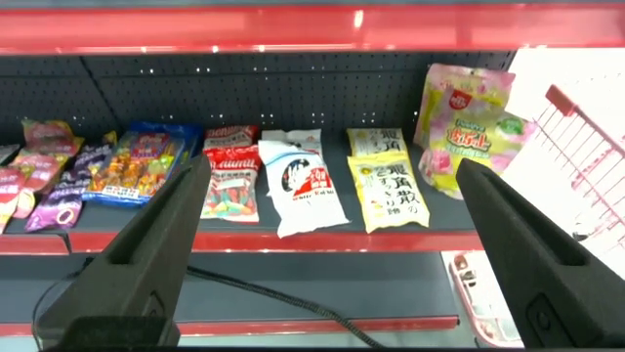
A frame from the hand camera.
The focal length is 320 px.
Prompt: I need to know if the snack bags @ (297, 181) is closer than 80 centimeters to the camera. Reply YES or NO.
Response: YES

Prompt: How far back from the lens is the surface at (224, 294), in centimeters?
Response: 88.0 centimeters

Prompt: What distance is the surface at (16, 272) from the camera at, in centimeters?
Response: 94.4 centimeters

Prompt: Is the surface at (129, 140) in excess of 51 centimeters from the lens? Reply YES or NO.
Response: YES

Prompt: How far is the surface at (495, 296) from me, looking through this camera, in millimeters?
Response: 969 millimeters

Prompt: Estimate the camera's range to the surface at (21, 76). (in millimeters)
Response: 658 millimeters

